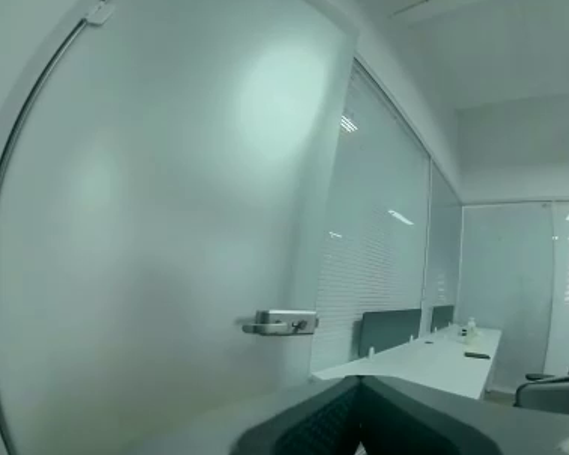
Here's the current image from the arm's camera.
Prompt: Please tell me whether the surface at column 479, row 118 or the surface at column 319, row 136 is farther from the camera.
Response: The surface at column 479, row 118.

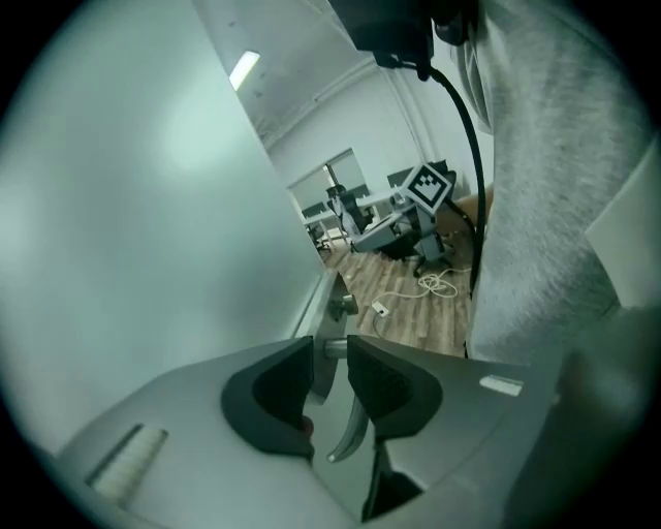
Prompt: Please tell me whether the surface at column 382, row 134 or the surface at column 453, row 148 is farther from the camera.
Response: The surface at column 382, row 134.

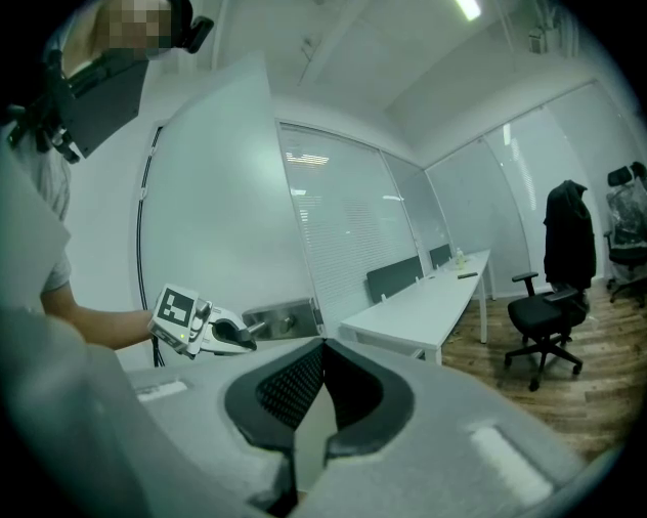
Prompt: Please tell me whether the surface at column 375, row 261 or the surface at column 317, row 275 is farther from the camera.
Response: The surface at column 375, row 261.

